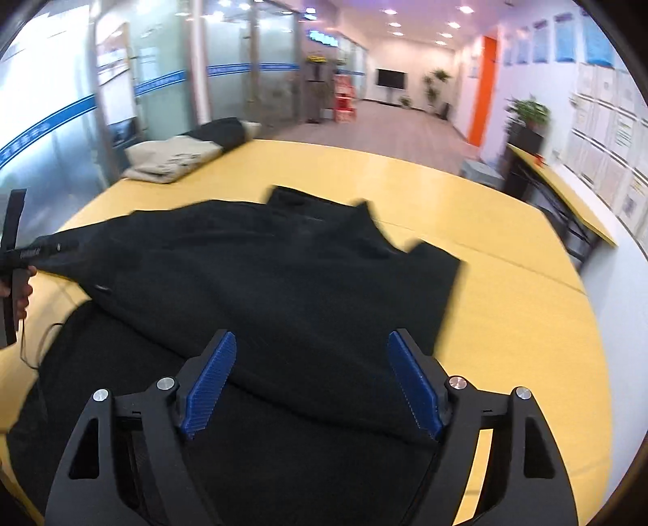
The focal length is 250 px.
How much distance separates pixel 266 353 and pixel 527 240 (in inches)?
22.16

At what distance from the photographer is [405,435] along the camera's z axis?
0.526 ft

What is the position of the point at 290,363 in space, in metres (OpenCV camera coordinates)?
(-0.021, 0.086, 0.205)

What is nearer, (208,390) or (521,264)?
(208,390)

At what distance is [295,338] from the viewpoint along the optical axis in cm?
22.2

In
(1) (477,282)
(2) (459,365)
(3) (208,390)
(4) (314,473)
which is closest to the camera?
(3) (208,390)

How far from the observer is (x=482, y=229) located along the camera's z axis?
1.363ft

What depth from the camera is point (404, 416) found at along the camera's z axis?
0.17 m

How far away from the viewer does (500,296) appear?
29.4 centimetres

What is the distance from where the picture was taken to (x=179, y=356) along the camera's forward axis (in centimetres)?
20.6

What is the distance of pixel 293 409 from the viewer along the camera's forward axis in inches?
7.16

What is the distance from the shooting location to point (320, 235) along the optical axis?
359mm

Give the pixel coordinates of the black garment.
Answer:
(284, 275)

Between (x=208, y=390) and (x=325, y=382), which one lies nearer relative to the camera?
(x=208, y=390)

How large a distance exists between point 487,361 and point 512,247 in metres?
0.29

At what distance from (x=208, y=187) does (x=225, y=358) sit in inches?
19.43

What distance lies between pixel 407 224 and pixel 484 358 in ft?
0.85

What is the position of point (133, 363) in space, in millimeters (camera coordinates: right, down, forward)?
(-188, 102, 192)
